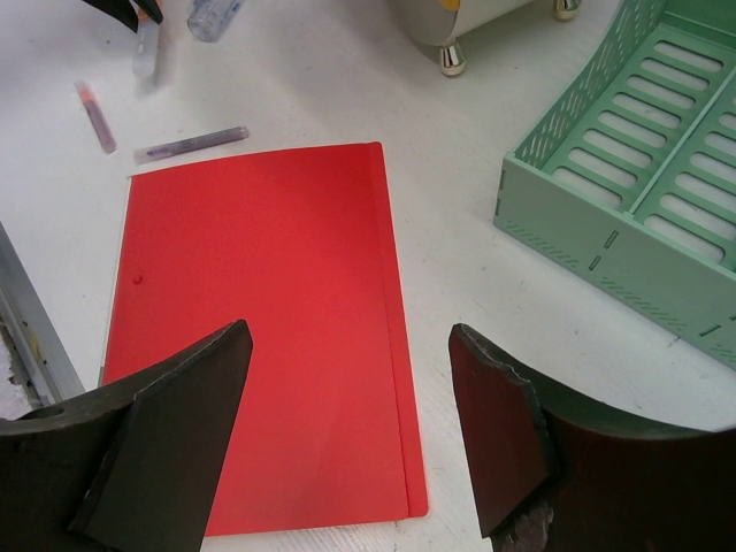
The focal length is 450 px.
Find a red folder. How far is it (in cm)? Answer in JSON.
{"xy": [274, 240], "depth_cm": 38.8}
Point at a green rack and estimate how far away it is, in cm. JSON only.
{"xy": [619, 184], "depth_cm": 36.0}
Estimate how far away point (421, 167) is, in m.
0.401
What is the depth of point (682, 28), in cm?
40.1
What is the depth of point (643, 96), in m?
0.386
